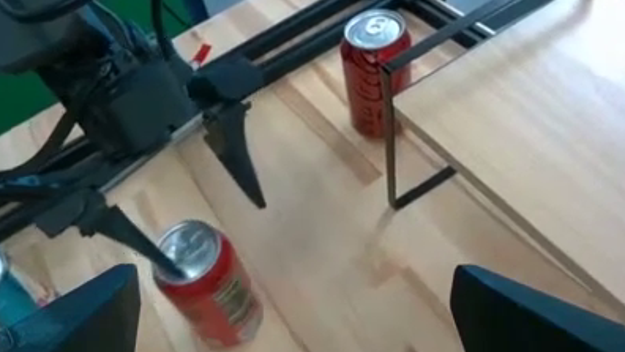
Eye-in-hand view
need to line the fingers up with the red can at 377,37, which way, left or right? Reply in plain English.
Right, that's it.
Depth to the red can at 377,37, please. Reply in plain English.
Close to 18 inches.
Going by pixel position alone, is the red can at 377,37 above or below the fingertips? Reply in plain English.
The red can at 377,37 appears above the fingertips in the shot.
